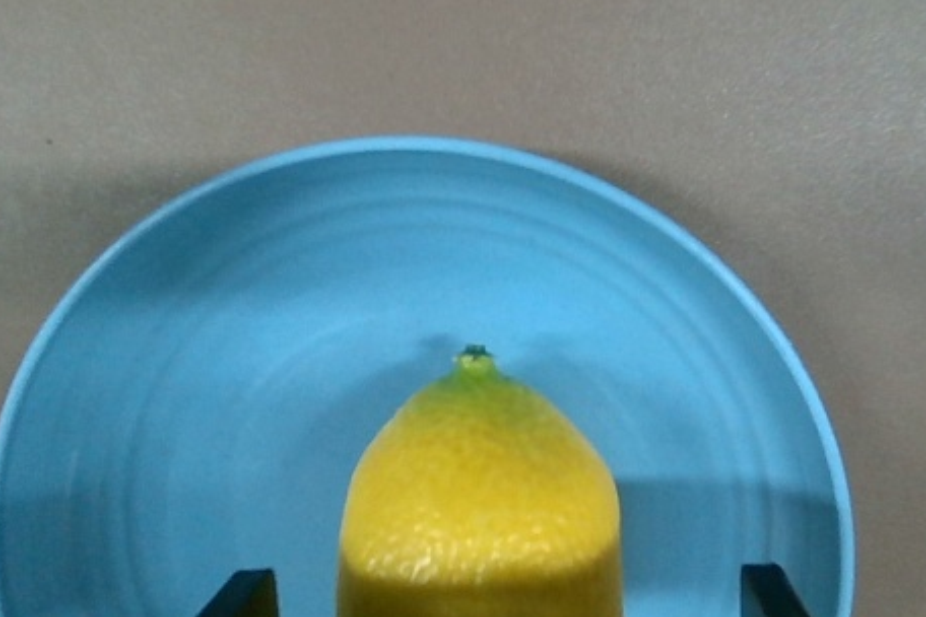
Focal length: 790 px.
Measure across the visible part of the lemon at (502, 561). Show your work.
Physical size ≈ 5.4 cm
Edge pixels: (340, 561), (622, 561)
Size in pixels = 622 − 340 = 282 px
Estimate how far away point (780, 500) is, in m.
0.18
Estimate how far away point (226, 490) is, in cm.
19.0
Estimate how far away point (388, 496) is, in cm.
14.6
